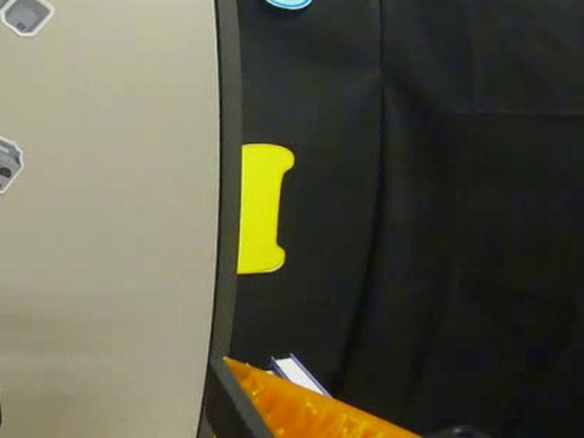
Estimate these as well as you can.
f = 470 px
<question>So how far away from us is pixel (43, 276) in this picture in cm?</question>
<answer>about 29.2 cm</answer>
<question>Pixel (92, 331) is how far from the camera in cm?</question>
<answer>about 32.2 cm</answer>
<question>How far away from the viewer does pixel (241, 250) sit in cm?</question>
<answer>about 102.4 cm</answer>
<question>What's farther from the viewpoint: pixel (413, 78) or pixel (9, 208)?</question>
<answer>pixel (413, 78)</answer>
<question>What depth does the camera see pixel (182, 196) at in cm?</question>
<answer>about 33.4 cm</answer>
